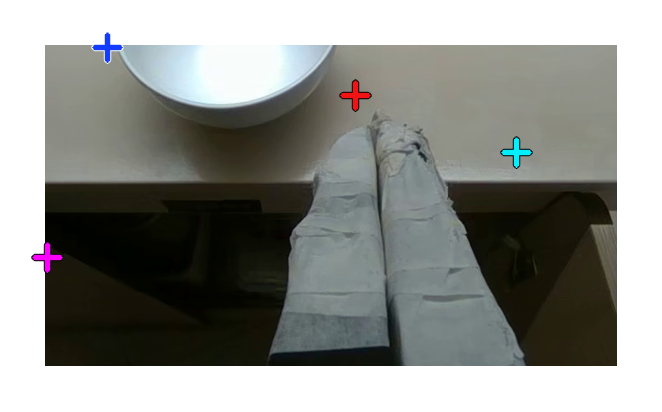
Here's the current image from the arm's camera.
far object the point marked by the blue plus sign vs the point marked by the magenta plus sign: The point marked by the magenta plus sign
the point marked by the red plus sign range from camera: 313 mm
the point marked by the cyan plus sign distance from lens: 305 mm
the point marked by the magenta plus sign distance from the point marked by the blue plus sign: 271 mm
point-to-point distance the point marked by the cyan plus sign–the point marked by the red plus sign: 99 mm
